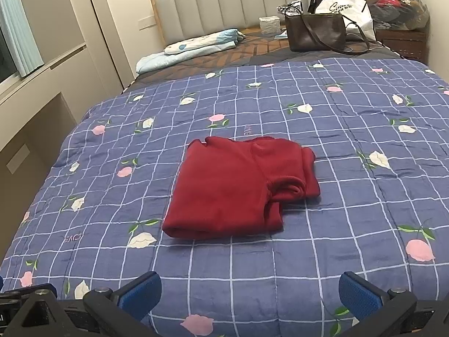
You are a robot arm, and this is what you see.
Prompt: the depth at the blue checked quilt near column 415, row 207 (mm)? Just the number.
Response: 445

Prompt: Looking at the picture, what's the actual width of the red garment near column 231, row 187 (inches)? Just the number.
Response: 10.6

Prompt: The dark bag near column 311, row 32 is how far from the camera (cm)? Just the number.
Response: 114.7

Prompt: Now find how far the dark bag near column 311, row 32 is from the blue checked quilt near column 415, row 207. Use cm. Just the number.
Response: 112.0

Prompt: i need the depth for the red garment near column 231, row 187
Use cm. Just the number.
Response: 48.7

